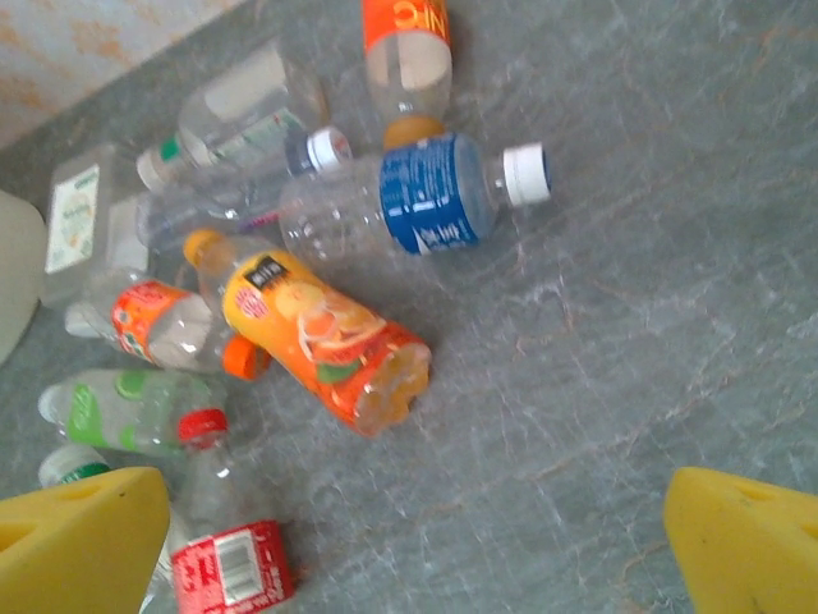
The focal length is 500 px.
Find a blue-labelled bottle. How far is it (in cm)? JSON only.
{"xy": [430, 197], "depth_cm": 26.6}
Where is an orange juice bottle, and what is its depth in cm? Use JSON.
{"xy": [355, 358], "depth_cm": 26.1}
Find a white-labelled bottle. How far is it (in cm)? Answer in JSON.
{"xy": [239, 118], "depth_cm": 37.2}
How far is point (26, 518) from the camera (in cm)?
7.1
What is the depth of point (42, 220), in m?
0.550
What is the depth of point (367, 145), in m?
0.373
